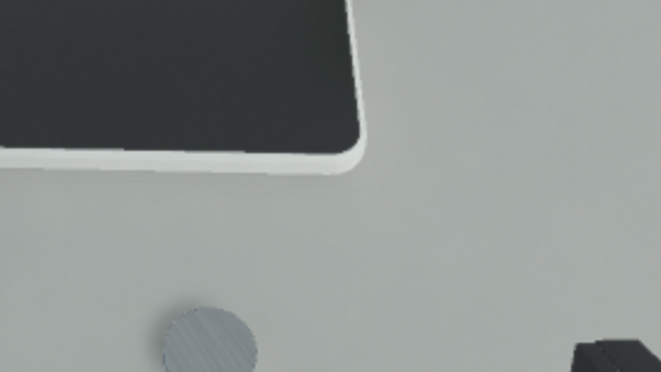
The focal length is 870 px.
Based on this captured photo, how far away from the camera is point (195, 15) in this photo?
0.855 feet

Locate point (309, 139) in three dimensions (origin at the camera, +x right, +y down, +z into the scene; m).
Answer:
(-0.006, -0.013, 0.238)

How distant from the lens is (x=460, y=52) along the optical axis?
10.82 inches

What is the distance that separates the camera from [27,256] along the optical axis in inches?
8.48

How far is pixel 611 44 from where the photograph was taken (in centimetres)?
28.3

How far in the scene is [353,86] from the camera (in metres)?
0.251

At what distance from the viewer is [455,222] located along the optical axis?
239 mm

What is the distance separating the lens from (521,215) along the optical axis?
24.3cm

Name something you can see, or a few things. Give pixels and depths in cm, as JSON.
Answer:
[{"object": "phone", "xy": [108, 76], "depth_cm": 24.3}, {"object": "coin", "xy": [210, 353], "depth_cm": 20.6}]

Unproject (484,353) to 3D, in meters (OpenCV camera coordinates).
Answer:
(0.035, 0.039, 0.218)

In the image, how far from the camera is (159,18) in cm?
25.8
